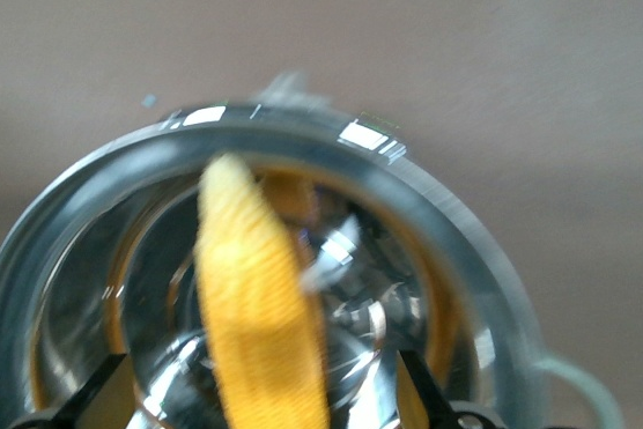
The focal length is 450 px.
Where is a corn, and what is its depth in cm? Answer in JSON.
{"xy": [261, 326], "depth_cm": 20.0}
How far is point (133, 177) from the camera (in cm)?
19.9
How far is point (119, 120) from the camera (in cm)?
31.4
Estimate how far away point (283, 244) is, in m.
0.202
